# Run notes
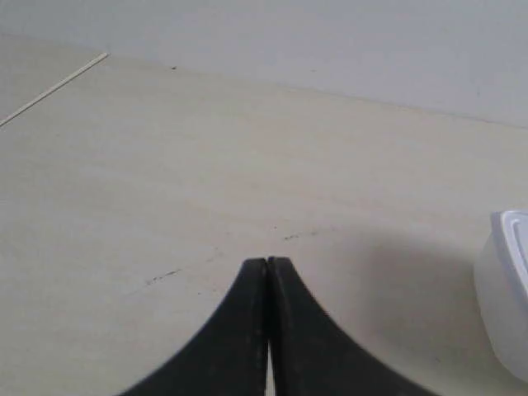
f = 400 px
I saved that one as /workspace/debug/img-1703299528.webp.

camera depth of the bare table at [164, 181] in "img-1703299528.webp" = 42 cm.
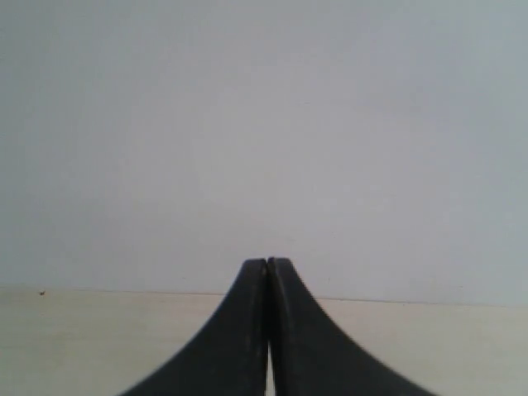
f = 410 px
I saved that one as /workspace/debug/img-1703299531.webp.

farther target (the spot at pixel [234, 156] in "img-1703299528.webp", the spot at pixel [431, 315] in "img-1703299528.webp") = The spot at pixel [234, 156] in "img-1703299528.webp".
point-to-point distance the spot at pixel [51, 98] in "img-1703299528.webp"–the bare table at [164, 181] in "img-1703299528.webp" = 23 cm.
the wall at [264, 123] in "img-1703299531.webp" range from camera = 58 cm.
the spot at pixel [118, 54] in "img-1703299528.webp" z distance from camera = 68 cm.
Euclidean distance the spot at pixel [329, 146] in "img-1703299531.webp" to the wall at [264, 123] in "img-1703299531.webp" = 10 cm.
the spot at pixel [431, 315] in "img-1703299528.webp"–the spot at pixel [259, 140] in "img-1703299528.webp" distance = 28 cm.
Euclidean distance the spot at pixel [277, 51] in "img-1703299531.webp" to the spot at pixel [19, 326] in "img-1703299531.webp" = 55 cm.
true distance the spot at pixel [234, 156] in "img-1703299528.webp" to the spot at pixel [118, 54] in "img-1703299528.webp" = 34 cm.
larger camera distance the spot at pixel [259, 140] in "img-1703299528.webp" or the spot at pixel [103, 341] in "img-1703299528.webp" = The spot at pixel [259, 140] in "img-1703299528.webp".
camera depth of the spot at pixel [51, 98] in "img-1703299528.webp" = 53 cm.
